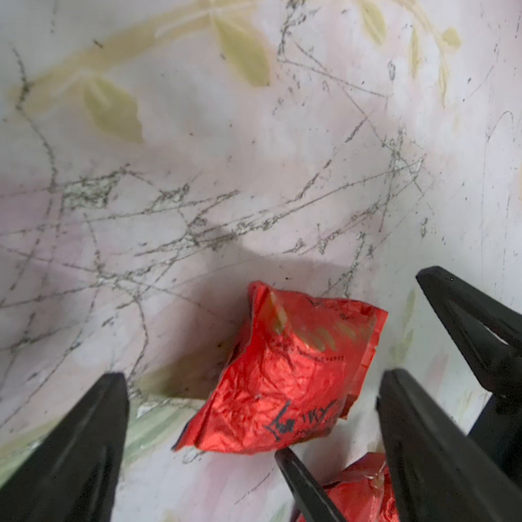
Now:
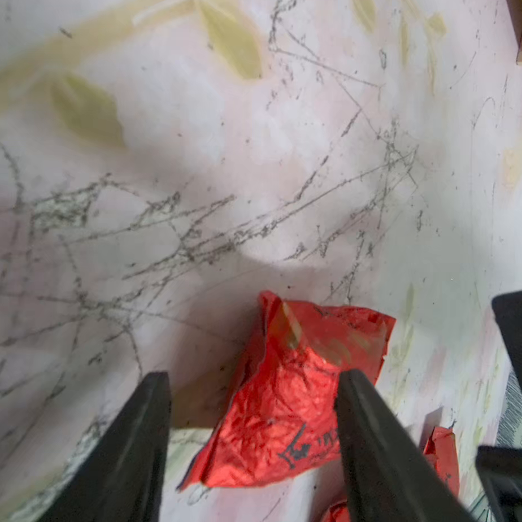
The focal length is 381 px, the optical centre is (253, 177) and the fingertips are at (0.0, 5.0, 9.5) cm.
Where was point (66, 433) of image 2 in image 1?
[80, 382]
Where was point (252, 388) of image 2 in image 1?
[241, 366]
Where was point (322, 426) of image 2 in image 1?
[306, 404]
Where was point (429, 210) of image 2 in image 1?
[434, 218]
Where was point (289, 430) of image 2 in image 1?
[275, 405]
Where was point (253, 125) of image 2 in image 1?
[259, 128]
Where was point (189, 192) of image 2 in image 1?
[197, 185]
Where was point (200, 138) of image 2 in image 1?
[209, 137]
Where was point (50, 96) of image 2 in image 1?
[83, 96]
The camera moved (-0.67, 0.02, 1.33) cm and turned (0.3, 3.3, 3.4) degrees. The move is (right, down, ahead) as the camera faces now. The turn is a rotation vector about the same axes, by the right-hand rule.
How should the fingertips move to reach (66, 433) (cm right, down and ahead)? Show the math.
In image 1: (80, 382)
Lens distortion: small
Without the rotation = (80, 382) rotated by (-0.3, -3.3, -3.4) degrees = (65, 401)
Parallax in y = 401 - 433 = -32 px
Pixels from centre = 401 - 177 = 224 px
Depth = (focal length * move down - pixels from centre * move ahead) / parallax = (381 * 0.02 - 224 * 1.33) / (-32) = (7.62 - 297.92) / (-32) = -290.3 / (-32) = 9.1 cm
Right of the camera ≈ -4.4 cm
Down from the camera ≈ 5.7 cm
Offset = (right, down, depth) - fingertips = (-4.4, 5.7, 9.1) - (0.0, 5.0, 9.5) = (-4.4, 0.7, -0.4) cm
Would closing now pinch that exact spot? maybe
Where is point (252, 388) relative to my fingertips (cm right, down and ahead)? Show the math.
In image 1: (241, 366)
Lens distortion: small
Without the rotation = (241, 366) rotated by (-0.3, -3.3, -3.4) degrees = (230, 370)
Parallax in x = 230 - 252 = -22 px
Pixels from centre = 230 - 253 = -23 px
Depth = (focal length * move right - pixels from centre * move ahead) / parallax = (381 * (-0.67) - (-23) * 1.33) / (-22) = (-255.27 - (-30.59)) / (-22) = -224.68 / (-22) = 10.2 cm
Right of the camera ≈ 0.0 cm
Down from the camera ≈ 5.3 cm
Offset = (right, down, depth) - fingertips = (0.0, 5.3, 10.2) - (0.0, 5.0, 9.5) = (0.0, 0.3, 0.7) cm
Would closing now pinch that exact spot? yes
